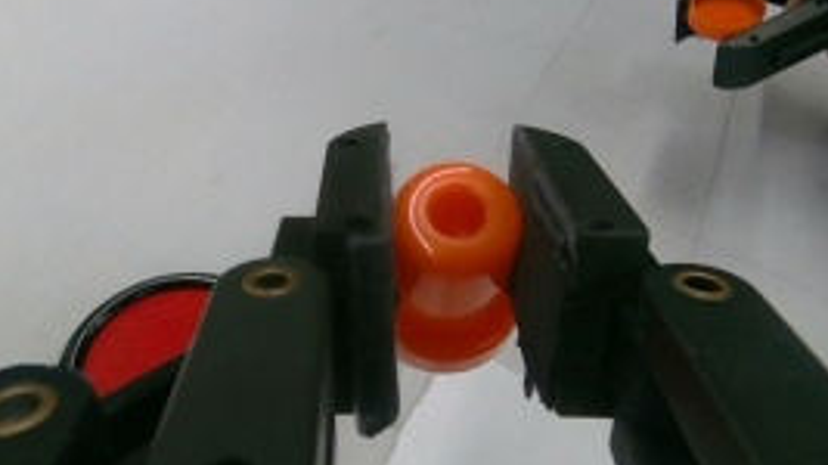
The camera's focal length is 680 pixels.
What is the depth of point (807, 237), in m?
0.294
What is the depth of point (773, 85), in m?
0.372
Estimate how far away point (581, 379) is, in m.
0.083
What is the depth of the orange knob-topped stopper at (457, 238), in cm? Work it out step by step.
Actual size: about 3.1 cm
Edges: (457, 165), (457, 370)
Size in pixels = 370 - 165 = 205 px
Distance from the camera = focal length * actual size / size in pixels = 680 * 3.1 / 205 = 10.3 cm
